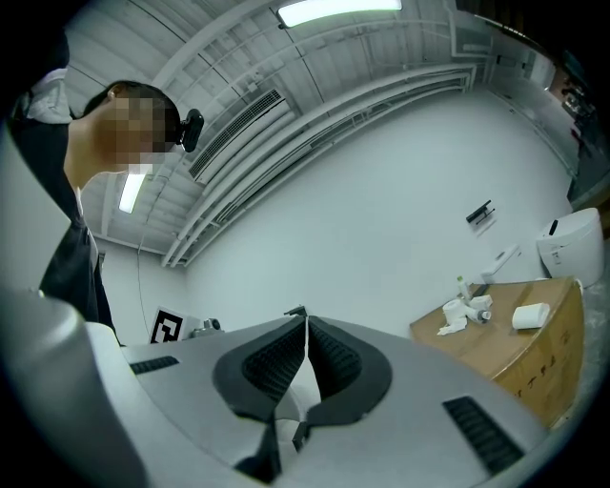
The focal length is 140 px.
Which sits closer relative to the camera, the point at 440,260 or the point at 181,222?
the point at 440,260

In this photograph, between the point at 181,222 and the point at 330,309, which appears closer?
the point at 330,309

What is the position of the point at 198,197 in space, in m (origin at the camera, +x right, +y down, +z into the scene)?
(-1.531, -0.685, 1.711)

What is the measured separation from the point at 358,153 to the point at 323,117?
0.567 m

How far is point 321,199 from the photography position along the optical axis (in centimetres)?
138.4

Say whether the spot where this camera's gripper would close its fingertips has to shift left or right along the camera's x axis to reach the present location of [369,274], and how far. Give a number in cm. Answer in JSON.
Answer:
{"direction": "right", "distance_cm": 48.6}

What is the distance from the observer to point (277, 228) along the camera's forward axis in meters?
1.539

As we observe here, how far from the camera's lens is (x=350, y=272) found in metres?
1.107

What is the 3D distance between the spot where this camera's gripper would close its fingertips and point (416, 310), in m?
1.140

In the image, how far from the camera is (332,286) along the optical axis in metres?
1.141

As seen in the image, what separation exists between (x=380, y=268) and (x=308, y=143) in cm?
148.6

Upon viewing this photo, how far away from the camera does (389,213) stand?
107.1 centimetres

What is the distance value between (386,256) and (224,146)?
1761mm

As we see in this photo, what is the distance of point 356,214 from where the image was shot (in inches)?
46.92

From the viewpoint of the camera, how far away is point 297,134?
4.335 feet

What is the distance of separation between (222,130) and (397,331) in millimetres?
2295

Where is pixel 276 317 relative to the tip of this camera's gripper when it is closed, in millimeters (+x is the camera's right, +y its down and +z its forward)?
(-278, 641, 1181)

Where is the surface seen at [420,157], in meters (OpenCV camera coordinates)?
(1.085, -0.838, 1.026)

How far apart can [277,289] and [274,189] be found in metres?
1.204

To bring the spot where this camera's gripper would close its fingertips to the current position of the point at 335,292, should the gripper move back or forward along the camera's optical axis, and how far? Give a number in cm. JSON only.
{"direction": "forward", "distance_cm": 101.4}

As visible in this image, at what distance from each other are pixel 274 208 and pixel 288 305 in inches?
42.44

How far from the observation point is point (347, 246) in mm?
1166

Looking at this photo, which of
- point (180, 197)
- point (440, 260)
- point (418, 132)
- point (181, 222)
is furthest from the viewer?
point (181, 222)

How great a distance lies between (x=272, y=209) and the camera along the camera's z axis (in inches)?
65.09

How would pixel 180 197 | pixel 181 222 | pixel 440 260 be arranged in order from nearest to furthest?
pixel 440 260
pixel 180 197
pixel 181 222

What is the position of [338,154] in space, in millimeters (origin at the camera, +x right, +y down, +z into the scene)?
(360, -1016, 1431)

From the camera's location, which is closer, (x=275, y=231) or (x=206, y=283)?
(x=275, y=231)
